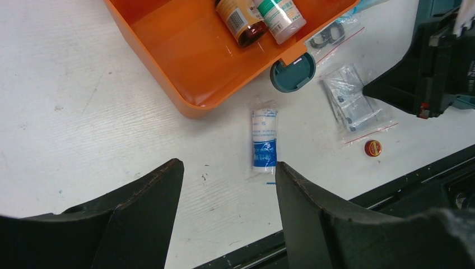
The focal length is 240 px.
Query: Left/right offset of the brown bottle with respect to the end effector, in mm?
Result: right 20 mm
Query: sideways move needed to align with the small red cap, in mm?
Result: right 219 mm
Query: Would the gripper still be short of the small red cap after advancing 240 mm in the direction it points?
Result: no
